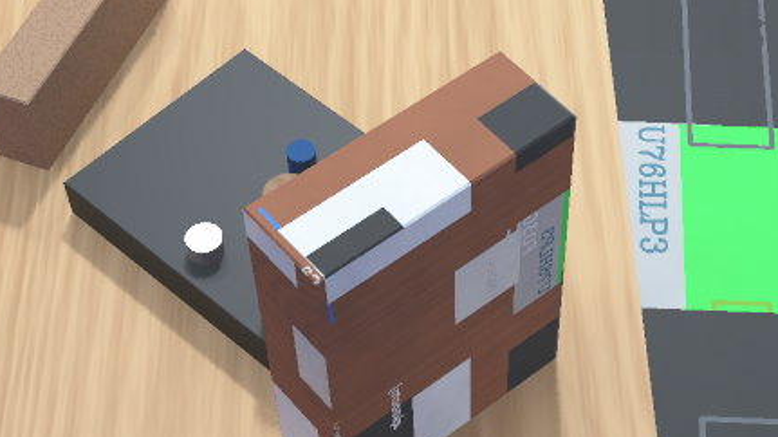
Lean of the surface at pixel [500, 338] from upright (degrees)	0
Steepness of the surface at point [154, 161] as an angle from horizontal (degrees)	0
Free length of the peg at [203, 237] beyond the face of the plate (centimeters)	0.8
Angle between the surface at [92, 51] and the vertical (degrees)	0
